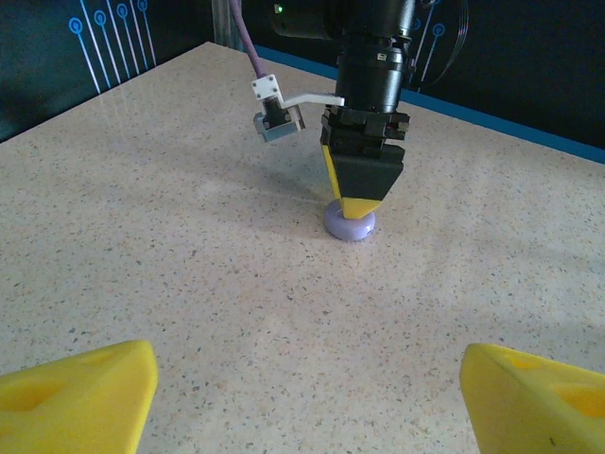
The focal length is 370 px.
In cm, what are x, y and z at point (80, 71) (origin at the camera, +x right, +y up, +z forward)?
(-28.7, 20.1, 47.1)

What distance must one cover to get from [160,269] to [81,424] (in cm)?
26.5

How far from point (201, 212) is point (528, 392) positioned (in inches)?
13.19

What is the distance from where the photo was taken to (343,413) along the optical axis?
0.814 ft

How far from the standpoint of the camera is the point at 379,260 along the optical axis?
1.122ft

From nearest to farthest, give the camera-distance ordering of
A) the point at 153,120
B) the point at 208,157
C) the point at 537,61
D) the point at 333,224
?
1. the point at 333,224
2. the point at 208,157
3. the point at 153,120
4. the point at 537,61

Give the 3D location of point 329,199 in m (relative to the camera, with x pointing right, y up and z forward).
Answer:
(0.029, 0.029, 0.394)

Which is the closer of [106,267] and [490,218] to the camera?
[106,267]

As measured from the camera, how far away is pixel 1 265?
0.305 m

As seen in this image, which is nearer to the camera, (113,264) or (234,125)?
(113,264)

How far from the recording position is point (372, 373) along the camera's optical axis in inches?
10.60

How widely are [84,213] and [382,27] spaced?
313 mm

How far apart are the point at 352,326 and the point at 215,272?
124 mm

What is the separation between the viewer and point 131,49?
0.528 m

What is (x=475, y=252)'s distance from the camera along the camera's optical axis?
0.359m

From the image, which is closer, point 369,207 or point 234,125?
point 369,207

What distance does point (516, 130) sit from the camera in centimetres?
55.0

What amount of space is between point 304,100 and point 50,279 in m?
0.255

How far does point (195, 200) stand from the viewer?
37.6cm

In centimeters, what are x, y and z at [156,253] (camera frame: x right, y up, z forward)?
(-13.0, -2.4, 32.6)

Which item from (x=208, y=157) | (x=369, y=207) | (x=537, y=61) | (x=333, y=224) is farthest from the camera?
(x=537, y=61)

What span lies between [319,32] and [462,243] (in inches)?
9.46

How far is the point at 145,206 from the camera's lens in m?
0.365
